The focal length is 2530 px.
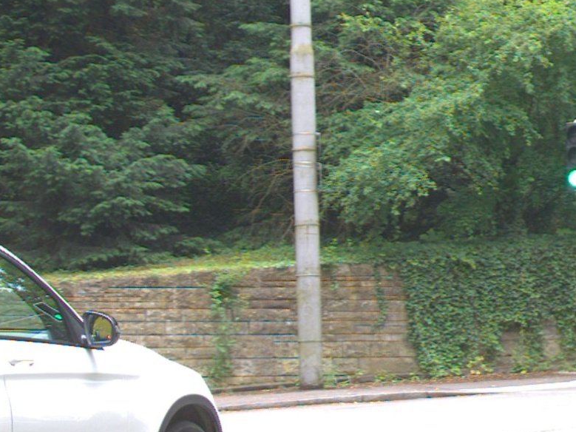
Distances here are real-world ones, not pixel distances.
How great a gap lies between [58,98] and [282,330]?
4.78 metres

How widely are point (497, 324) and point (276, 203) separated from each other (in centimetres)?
706

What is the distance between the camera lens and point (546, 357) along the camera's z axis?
108 feet

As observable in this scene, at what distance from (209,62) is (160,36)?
1084 mm

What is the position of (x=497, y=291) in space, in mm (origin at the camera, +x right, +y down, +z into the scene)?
(2732, 981, 32893)

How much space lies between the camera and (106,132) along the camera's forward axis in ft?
111

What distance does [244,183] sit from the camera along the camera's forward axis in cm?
3857

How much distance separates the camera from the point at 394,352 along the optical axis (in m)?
32.3

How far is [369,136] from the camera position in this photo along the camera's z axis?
33360 mm

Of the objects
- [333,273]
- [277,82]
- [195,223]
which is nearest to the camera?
[333,273]

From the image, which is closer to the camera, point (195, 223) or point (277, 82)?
point (277, 82)

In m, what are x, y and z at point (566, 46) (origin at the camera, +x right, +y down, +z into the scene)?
(3.48, -2.10, 31.59)

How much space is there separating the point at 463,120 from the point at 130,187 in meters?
4.64

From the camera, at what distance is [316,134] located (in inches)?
1228

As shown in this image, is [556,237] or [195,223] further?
[195,223]

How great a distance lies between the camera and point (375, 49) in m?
35.2

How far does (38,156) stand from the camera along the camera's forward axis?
3345 cm

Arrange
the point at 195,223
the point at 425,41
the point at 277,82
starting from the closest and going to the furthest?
the point at 425,41 → the point at 277,82 → the point at 195,223

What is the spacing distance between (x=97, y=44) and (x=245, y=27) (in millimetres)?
2258

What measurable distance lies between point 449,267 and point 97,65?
594 cm

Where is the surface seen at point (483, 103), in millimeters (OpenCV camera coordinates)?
(2453, -1411, 31864)

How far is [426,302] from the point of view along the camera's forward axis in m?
32.6

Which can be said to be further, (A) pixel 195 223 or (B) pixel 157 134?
(A) pixel 195 223
